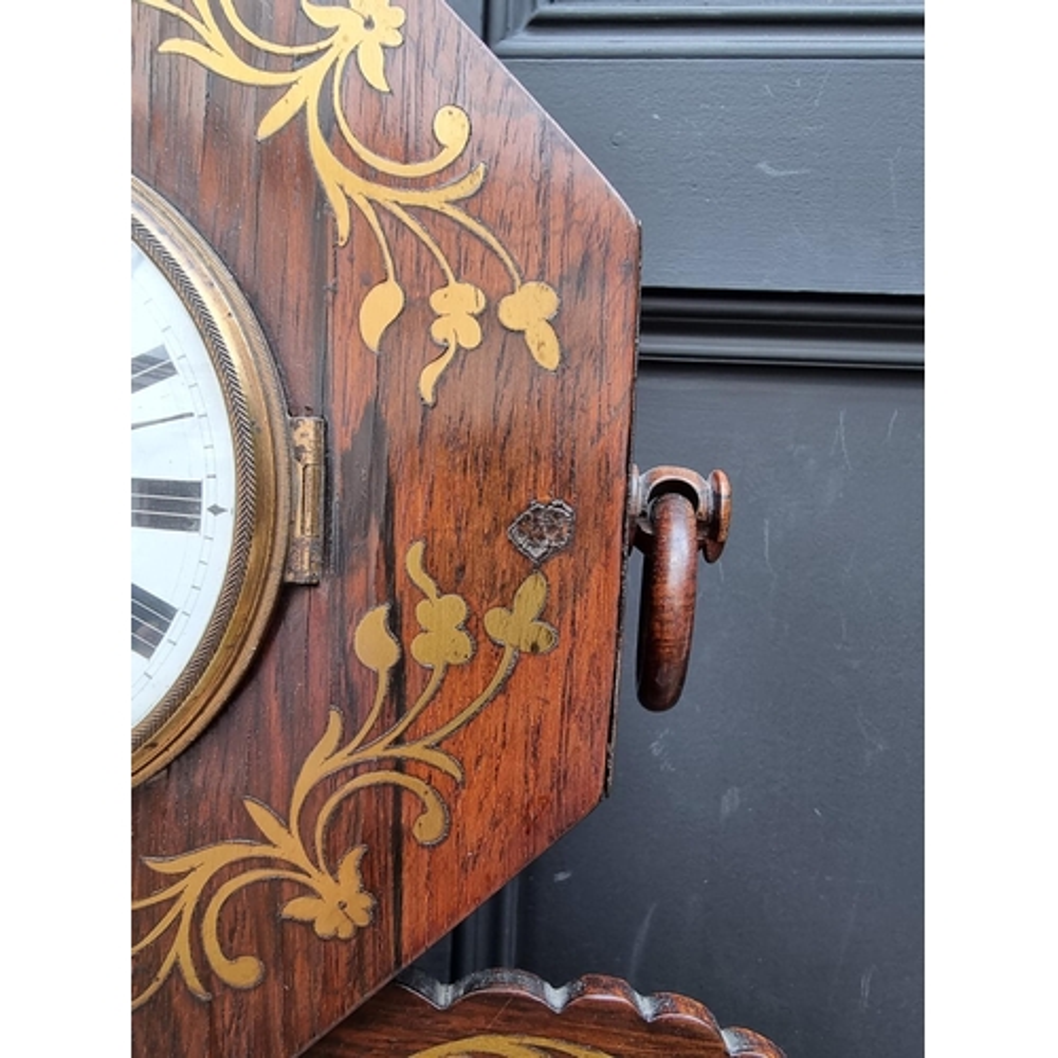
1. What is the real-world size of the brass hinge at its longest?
Looks like 5.0 cm.
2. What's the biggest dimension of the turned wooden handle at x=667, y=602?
around 6.5 cm
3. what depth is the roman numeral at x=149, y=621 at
The camera is 47.2 cm from the roman numeral at x=149, y=621.
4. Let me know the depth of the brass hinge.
The depth is 47.5 cm.
